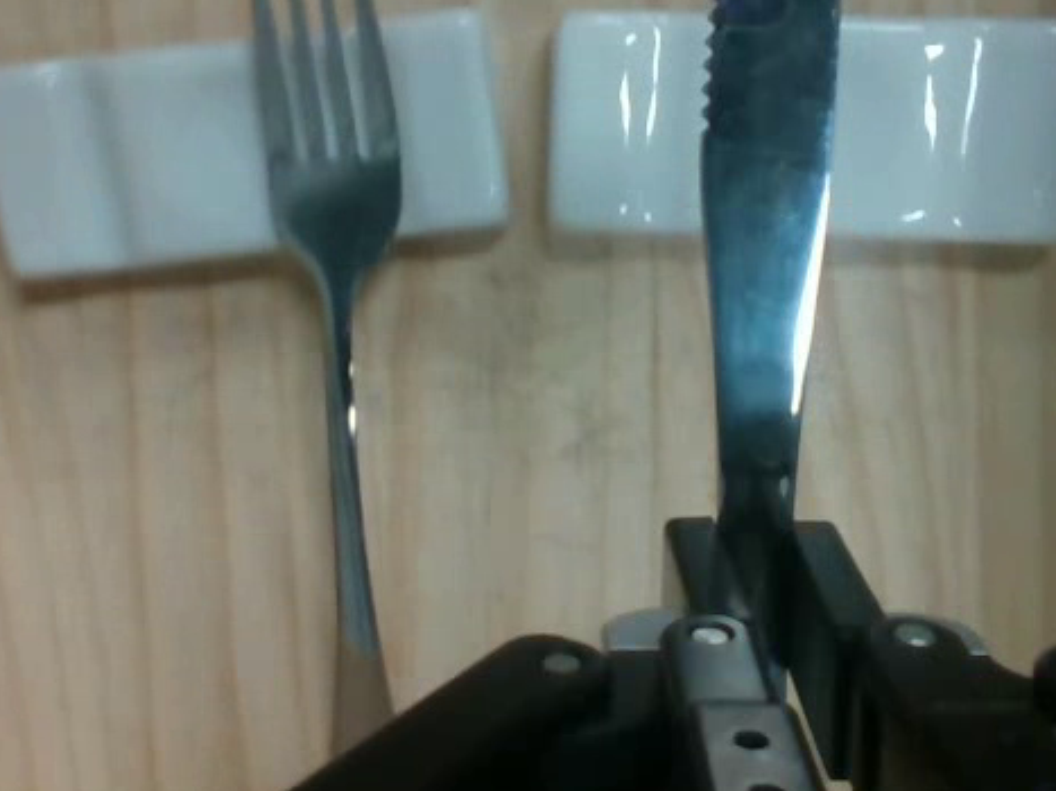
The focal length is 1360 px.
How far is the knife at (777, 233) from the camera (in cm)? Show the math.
Actual span ≈ 1.5 cm
Opposite edges: (705, 229), (823, 237)
Span in pixels = √((823 − 705)² + (237 − 229)²) = 118 px
Distance from the camera = focal length × actual span ÷ span in pixels = 1360 × 1.5 ÷ 118 = 17.3 cm
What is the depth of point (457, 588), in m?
0.311
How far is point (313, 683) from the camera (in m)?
0.315
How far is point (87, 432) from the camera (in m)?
0.311
